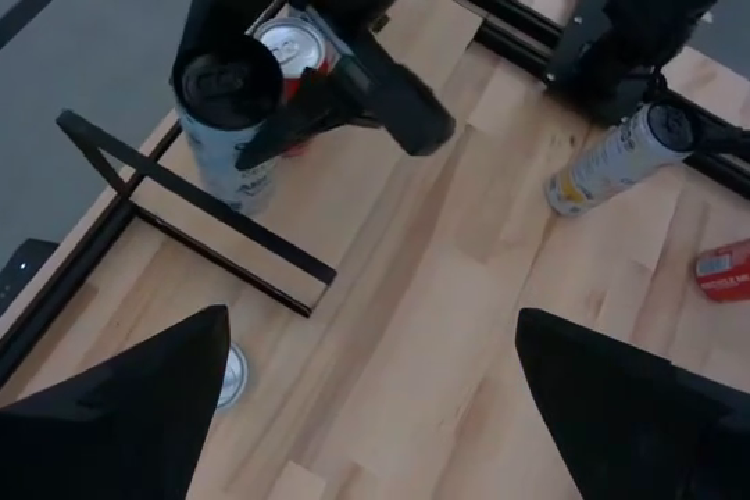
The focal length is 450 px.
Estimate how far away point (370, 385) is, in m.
0.439
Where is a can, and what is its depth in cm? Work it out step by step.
Position in the image: (738, 270)
Edge pixels: (738, 242), (748, 297)
Span in the image = √((748 − 738)² + (297 − 242)²) = 56 px
Actual span ≈ 6.0 cm
Distance = focal length × actual span ÷ span in the image = 450 × 6.0 ÷ 56 = 48.2 cm
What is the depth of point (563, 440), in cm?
9.1
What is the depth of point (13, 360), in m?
0.387
